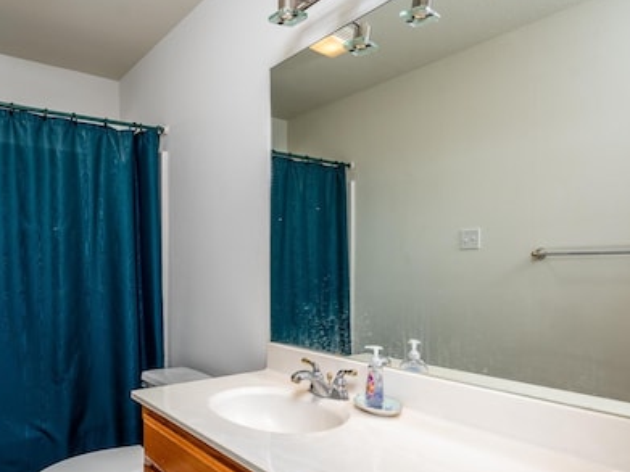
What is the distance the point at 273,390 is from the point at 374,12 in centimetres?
119

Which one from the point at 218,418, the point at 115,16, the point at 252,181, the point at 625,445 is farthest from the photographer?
the point at 115,16

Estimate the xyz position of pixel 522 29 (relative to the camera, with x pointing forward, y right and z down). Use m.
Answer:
(1.16, 0.47, -0.47)

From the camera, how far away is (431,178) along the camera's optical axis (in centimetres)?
134

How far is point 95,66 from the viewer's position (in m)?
2.68

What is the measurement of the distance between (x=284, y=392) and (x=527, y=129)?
980mm

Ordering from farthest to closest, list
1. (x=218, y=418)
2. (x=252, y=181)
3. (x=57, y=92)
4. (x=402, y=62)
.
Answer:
(x=57, y=92) > (x=252, y=181) > (x=402, y=62) > (x=218, y=418)

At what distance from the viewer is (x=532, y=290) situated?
1104 mm

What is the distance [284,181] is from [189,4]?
1074 millimetres

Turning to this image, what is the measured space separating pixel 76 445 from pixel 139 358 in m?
0.51

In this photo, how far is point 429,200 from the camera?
52.5 inches

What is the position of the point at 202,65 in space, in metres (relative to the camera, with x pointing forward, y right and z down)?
(2.11, -0.54, -0.79)

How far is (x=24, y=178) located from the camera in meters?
1.96

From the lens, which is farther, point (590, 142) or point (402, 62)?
point (402, 62)

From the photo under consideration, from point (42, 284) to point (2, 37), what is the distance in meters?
1.36

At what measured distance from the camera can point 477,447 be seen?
3.30ft

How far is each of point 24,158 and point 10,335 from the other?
0.82m

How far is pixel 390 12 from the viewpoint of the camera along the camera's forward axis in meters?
1.38

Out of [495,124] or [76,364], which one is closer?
[495,124]

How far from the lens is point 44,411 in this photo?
191 centimetres

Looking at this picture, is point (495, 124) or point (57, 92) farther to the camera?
point (57, 92)

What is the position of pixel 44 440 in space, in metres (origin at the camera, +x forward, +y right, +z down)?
(1.89, -1.28, 0.96)

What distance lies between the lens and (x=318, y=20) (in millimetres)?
1584
